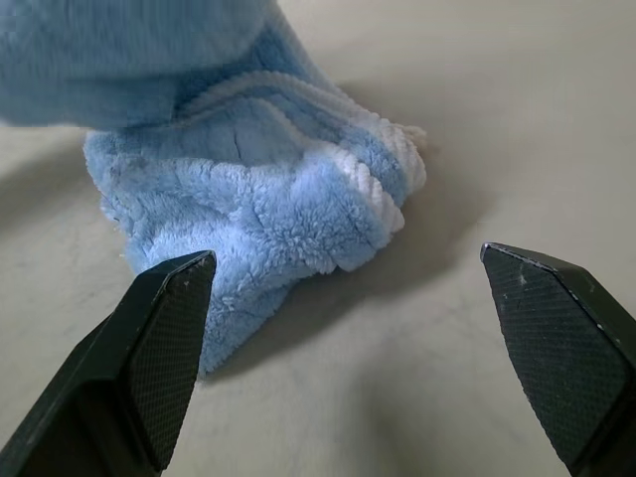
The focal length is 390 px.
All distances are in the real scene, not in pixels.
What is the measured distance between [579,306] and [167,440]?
0.248 ft

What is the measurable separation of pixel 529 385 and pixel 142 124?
15.1 cm

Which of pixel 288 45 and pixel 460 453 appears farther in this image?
pixel 288 45

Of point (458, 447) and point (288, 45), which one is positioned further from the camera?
point (288, 45)

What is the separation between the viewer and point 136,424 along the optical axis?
6.1 cm

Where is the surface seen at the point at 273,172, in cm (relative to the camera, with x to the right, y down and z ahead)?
(-1.3, -2.1, 12.7)

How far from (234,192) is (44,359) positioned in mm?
107

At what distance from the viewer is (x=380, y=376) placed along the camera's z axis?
123mm

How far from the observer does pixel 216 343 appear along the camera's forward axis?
129 mm

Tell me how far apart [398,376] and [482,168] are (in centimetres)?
9.6

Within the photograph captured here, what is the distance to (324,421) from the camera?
0.117 meters

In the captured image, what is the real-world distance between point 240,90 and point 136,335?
122mm

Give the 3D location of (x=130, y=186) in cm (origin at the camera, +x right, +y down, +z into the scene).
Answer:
(-6.7, -1.9, 14.3)

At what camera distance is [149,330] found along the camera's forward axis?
0.064 m

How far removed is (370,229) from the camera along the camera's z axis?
4.86 inches

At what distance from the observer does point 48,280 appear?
18.4cm

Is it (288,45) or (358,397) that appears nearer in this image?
(358,397)

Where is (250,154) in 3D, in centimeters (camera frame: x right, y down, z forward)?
(-2.1, -2.8, 13.3)

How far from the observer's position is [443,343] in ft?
0.411

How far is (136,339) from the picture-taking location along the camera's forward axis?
0.061 metres

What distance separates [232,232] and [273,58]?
0.085 m
